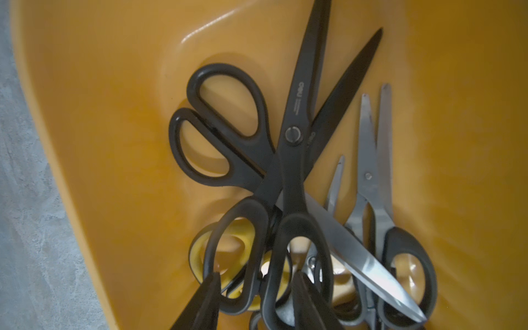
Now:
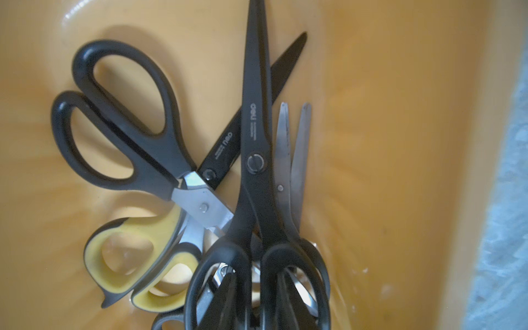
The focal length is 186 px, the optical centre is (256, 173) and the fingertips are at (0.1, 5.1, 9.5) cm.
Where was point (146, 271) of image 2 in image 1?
[239, 271]
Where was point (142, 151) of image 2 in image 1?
[238, 152]
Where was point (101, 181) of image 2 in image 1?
[203, 179]
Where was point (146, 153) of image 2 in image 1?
[241, 154]
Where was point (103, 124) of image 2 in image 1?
[208, 131]
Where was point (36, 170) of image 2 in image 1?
[154, 178]
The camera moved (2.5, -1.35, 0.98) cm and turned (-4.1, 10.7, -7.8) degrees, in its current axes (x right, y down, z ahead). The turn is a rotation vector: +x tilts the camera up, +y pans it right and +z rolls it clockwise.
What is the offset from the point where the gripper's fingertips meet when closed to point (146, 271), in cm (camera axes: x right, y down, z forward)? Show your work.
Same point in image 1: (239, 271)
Lens distortion: small
With the camera's turn undone = (239, 271) rotated by (4.1, -10.7, 7.8) degrees = (192, 253)
Shift in x = 192 − 146 = 46 px
Pixels from centre = 192 − 256 = -64 px
Depth = (focal length × move right − pixels from centre × move ahead) / shift = (186 × 2.5 − (-64) × 0.98) / 46 = (465 − (-62.72)) / 46 = 527.72 / 46 = 11.5 cm
Right of the camera ≈ -6.8 cm
Down from the camera ≈ 5.6 cm
Offset = (right, down, depth) − fingertips = (-6.8, 5.6, 11.5) − (0.1, 5.1, 9.5) = (-6.9, 0.5, 2.0) cm
Is that point where the fingertips would close? no
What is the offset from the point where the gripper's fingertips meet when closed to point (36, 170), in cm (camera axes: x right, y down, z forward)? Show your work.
Same point in image 1: (154, 178)
Lens distortion: small
With the camera's turn undone = (154, 178) rotated by (4.1, -10.7, 7.8) degrees = (104, 146)
Shift in x = 104 − 36 = 68 px
Pixels from centre = 104 − 256 = -152 px
Depth = (focal length × move right − pixels from centre × move ahead) / shift = (186 × 2.5 − (-152) × 0.98) / 68 = (465 − (-148.96)) / 68 = 613.96 / 68 = 9.0 cm
Right of the camera = (x − centre x) × depth / focal length = (36 − 256) × 9.0 / 186 = -10.6 cm
Down from the camera = (y − centre y) × depth / focal length = (170 − 173) × 9.0 / 186 = -0.1 cm
Offset = (right, down, depth) − fingertips = (-10.6, -0.1, 9.0) − (0.1, 5.1, 9.5) = (-10.7, -5.2, -0.5) cm
Is that point where the fingertips would close? no
